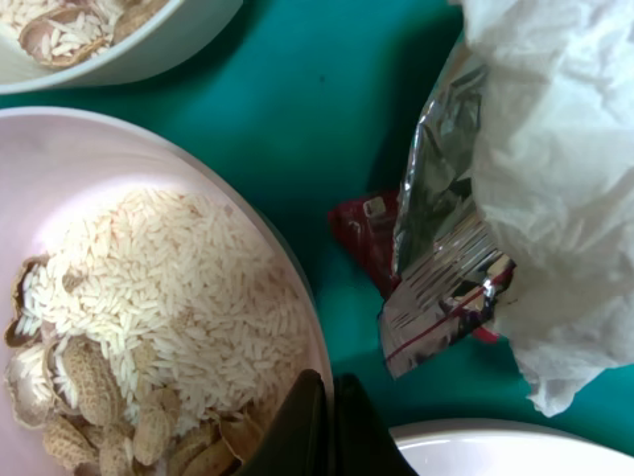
**Question:** I'm checking: the surface at (139, 257) further than 200 mm from the camera?
**Answer:** no

**Question:** Please report the distance between the lens and the surface at (275, 25). Roughly is fine.
**Answer:** 122 mm

**Question:** distance from the surface at (518, 124) to the surface at (139, 257)? Roughly is fine.
**Answer:** 108 mm

